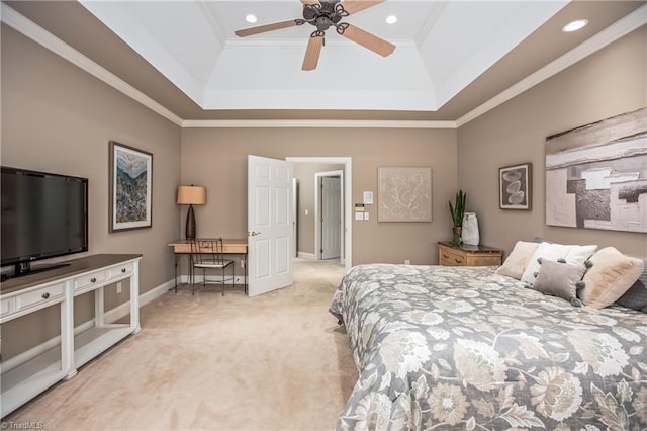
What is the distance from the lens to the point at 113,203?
3.16 meters

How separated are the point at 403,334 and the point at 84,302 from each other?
9.73ft

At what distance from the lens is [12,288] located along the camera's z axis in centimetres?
170

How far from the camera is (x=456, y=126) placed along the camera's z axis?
4.71m

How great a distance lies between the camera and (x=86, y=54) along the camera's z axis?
2664 mm

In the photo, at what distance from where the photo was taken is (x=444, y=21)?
3.07m

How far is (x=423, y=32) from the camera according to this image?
339cm

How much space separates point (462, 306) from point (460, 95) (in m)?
2.88

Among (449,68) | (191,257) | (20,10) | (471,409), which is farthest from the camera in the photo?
(191,257)

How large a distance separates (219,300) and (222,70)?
3.00m

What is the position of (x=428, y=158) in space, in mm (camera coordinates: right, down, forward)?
(1663, -908, 4738)

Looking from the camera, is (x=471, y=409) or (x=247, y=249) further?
(x=247, y=249)

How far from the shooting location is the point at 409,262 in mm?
4750

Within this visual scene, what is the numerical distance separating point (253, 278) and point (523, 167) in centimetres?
353

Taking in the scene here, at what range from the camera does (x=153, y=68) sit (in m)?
2.96

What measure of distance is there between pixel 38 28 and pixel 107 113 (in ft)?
2.93

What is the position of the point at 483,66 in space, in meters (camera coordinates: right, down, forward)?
(1.62, -1.51, 3.02)

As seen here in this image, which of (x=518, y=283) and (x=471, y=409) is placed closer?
(x=471, y=409)

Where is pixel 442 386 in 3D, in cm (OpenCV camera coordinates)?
(49, 70, 122)

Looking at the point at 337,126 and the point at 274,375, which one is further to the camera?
the point at 337,126

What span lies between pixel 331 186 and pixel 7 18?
5.63 m

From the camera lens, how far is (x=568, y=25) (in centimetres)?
227

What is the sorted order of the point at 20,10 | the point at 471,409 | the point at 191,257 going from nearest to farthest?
1. the point at 471,409
2. the point at 20,10
3. the point at 191,257
